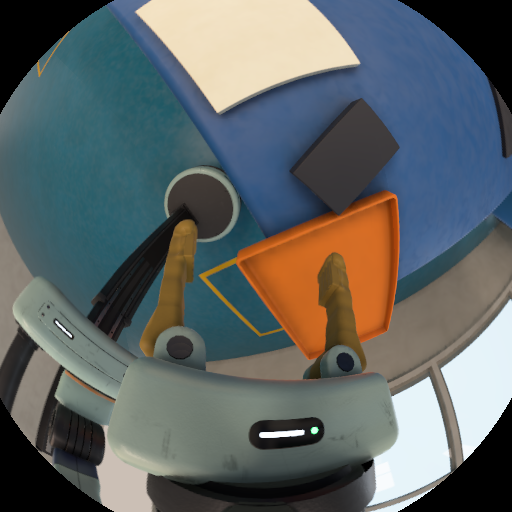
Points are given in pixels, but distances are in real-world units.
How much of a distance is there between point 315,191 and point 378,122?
14.0 cm

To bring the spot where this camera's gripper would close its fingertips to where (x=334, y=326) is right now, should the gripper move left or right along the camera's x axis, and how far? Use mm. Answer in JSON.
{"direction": "right", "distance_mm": 37}

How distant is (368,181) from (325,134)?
86 millimetres

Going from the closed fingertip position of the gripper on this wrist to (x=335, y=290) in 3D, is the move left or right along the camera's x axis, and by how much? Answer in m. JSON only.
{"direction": "right", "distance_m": 0.046}

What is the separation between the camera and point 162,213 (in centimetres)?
108.1

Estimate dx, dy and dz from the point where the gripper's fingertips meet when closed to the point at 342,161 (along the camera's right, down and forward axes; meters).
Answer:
(0.104, -0.115, 0.046)

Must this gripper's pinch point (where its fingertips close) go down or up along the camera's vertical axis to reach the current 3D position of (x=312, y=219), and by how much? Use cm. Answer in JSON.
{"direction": "up", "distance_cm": 5.2}

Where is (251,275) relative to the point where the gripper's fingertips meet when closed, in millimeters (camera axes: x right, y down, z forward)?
(-13, 37, 166)

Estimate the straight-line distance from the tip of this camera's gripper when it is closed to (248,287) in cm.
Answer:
133.2

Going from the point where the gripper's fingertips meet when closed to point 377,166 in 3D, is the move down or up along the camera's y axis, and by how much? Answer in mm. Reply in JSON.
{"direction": "up", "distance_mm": 118}

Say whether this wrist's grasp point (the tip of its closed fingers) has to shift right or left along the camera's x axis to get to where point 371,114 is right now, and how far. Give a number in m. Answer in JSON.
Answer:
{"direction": "right", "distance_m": 0.143}

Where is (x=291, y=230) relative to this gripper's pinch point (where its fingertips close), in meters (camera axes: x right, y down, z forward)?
(0.048, -0.034, 0.123)

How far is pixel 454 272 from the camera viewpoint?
124.8 cm

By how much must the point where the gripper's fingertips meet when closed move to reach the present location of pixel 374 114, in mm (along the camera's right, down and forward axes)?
(148, -179, 2)

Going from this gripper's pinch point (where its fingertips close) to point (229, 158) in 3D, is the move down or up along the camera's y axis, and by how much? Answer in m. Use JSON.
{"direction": "up", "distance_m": 0.128}

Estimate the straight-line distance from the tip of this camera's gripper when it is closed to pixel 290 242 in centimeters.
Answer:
15.2

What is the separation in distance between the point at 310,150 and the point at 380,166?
0.104 meters

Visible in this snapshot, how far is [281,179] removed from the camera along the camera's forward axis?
228mm

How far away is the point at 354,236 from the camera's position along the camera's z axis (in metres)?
0.268

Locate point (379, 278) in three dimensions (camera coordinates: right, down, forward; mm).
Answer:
(272, 50, 321)
